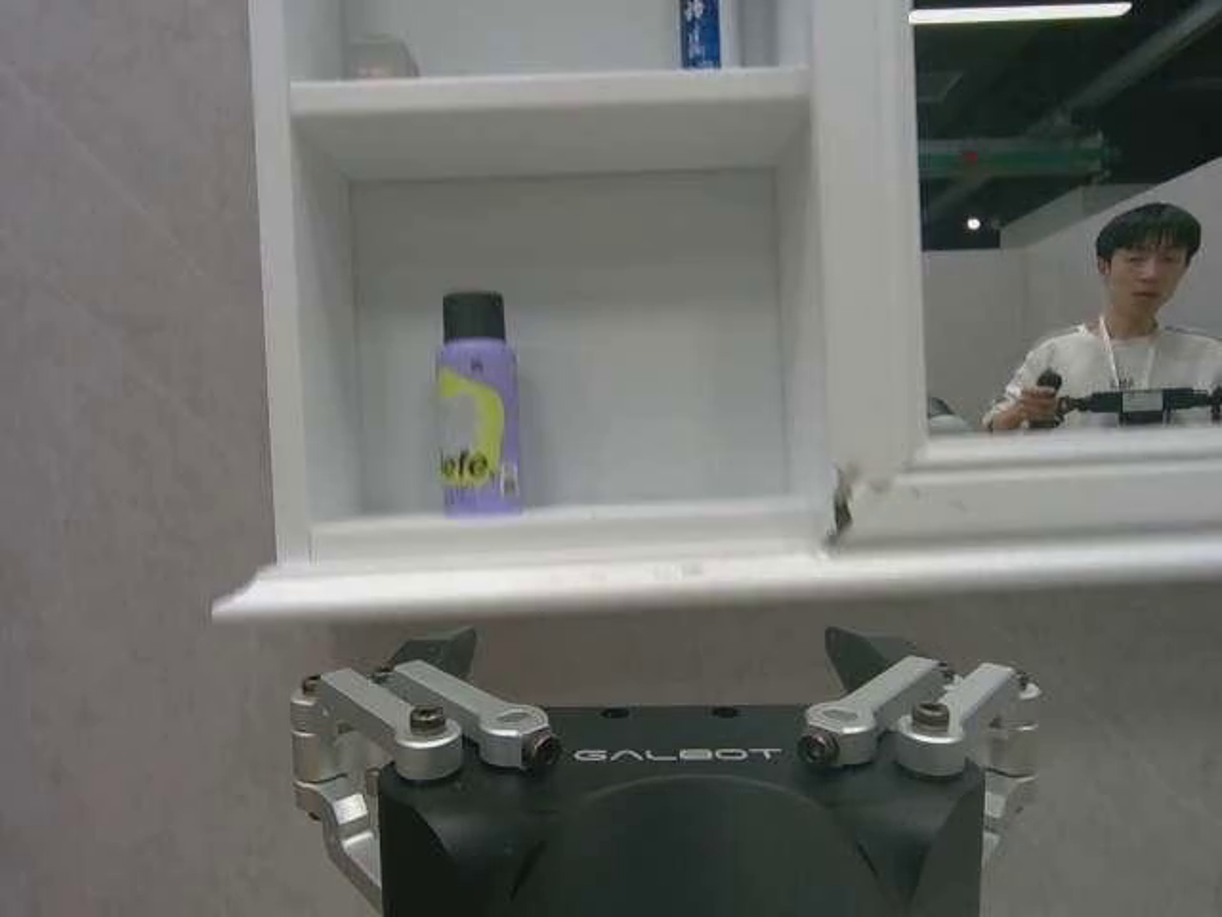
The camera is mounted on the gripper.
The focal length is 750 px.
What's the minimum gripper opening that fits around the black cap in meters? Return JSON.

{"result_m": 0.031}

